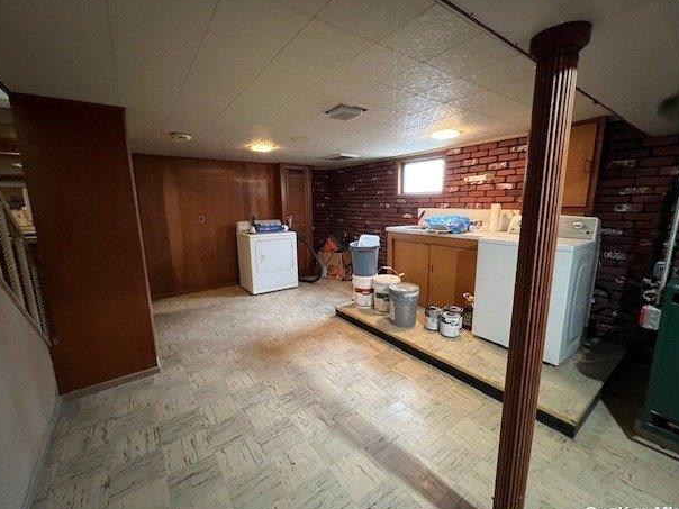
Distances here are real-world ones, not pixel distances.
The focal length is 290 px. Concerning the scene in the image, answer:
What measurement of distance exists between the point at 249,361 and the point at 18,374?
1.44m

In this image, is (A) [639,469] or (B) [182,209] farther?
(B) [182,209]

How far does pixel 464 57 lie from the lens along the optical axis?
144 cm

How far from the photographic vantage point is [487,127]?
2.77 meters

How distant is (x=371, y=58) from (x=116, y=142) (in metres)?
1.94

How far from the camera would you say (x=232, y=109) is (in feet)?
7.45

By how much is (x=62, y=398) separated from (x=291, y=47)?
2.85 meters

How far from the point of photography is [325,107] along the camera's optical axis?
87.3 inches

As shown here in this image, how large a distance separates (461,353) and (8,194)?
551 centimetres

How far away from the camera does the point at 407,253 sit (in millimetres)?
3523

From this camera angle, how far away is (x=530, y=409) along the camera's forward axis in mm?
1091

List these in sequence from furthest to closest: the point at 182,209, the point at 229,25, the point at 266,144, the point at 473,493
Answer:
the point at 182,209 → the point at 266,144 → the point at 473,493 → the point at 229,25

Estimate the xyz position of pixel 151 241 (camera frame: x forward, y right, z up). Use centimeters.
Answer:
(441, -287, 21)

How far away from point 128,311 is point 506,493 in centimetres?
271

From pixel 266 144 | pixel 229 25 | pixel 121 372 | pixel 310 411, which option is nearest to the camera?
pixel 229 25

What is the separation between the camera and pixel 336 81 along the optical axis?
175 centimetres

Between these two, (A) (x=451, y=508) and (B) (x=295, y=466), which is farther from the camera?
(B) (x=295, y=466)

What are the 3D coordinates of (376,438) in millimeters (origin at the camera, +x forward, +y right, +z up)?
(1738, 225, -1124)

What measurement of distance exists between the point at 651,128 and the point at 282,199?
4.65m

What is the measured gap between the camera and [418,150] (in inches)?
154

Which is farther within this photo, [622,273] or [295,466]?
[622,273]

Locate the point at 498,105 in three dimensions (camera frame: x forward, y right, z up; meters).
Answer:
(2.13, 1.20, 1.12)

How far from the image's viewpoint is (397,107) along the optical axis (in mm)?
2204
